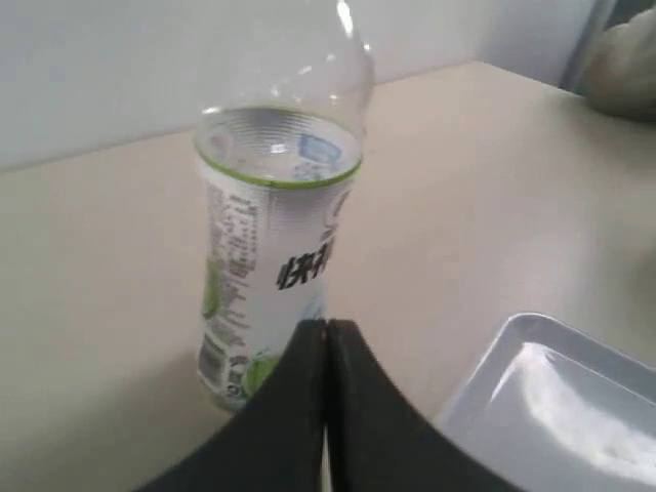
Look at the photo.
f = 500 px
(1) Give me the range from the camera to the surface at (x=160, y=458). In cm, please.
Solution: roughly 23.7 cm
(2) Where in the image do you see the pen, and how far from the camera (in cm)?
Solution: not in frame
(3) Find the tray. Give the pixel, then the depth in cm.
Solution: (x=554, y=400), 29.3 cm
